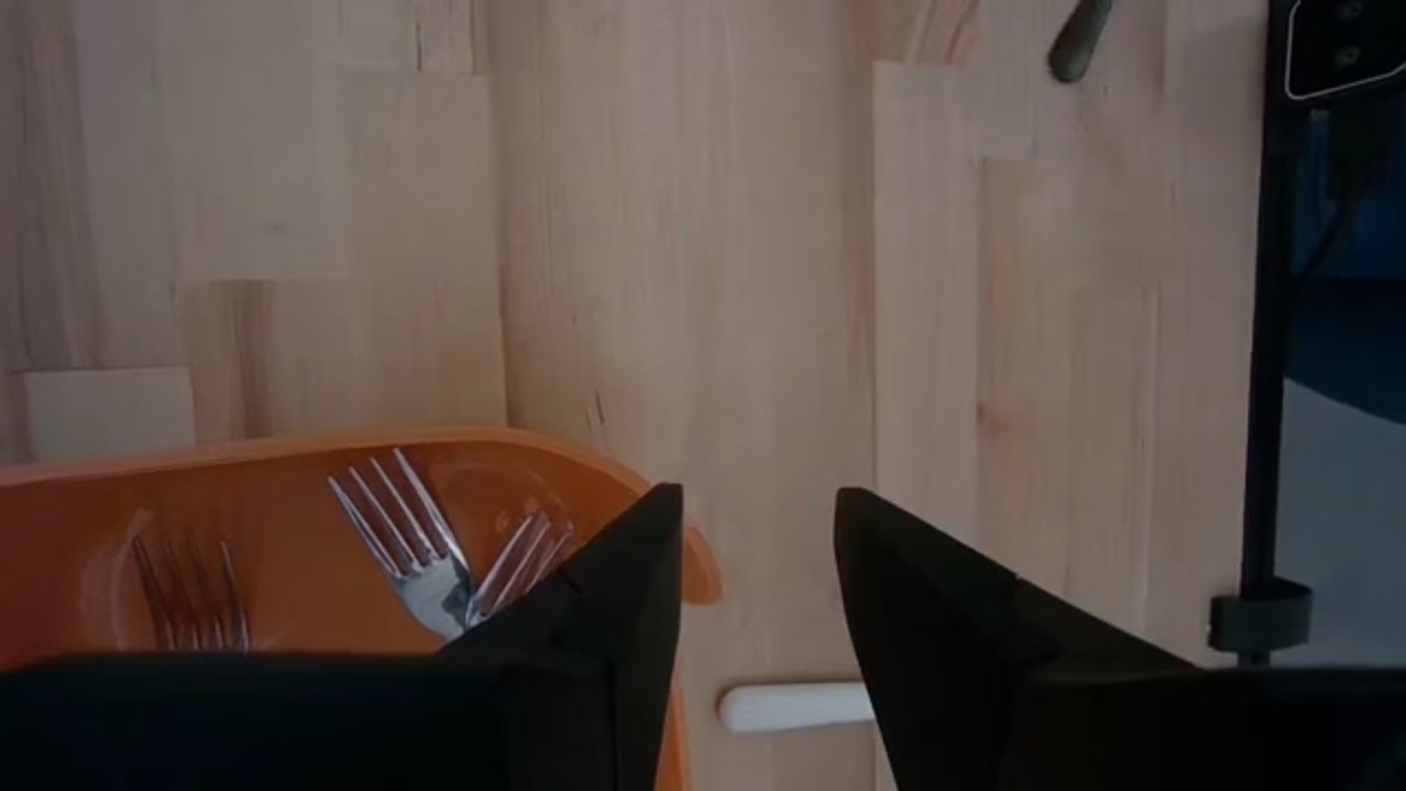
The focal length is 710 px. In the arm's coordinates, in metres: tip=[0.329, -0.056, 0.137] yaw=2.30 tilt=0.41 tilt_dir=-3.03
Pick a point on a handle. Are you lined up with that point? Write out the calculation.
Handle: at (774, 706)
Where the gripper would land: (636, 452)
Error right in the image ≈ 0.053 m
Error up in the image ≈ -0.100 m
Image right, in the arm's axes = (cos(yaw), sin(yaw)) = (cos(2.30), sin(2.30)) = (-0.666, 0.746)
Image up, in the arm's axes = (-sin(yaw), cos(yaw)) = (-0.746, -0.666)
Move = error right · image right + error up · image up = 0.053 · (-0.666, 0.746) + (-0.100) · (-0.746, -0.666) = (0.039, 0.106) m
New position = tip + move = (0.329, -0.056) + (0.039, 0.106) = (0.368, 0.050) m
Length of the move = √(0.039² + 0.106²) = 0.113 m
Lined up (within 0.02 m)? 0.113 ≥ 0.02, so no
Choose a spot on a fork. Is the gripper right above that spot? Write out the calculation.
Fork: at (198, 614)
Where the gripper would land: (636, 452)
Error right in the image ≈ -0.137 m
Error up in the image ≈ -0.045 m
Image right, in the arm's axes = (cos(yaw), sin(yaw)) = (cos(2.30), sin(2.30)) = (-0.666, 0.746)
Image up, in the arm's axes = (-sin(yaw), cos(yaw)) = (-0.746, -0.666)
Move = error right · image right + error up · image up = -0.137 · (-0.666, 0.746) + (-0.045) · (-0.746, -0.666) = (0.125, -0.072) m
New position = tip + move = (0.329, -0.056) + (0.125, -0.072) = (0.454, -0.128) m
Length of the move = √(0.125² + (-0.072)²) = 0.144 m
Lined up (within 0.02 m)? 0.144 ≥ 0.02, so no
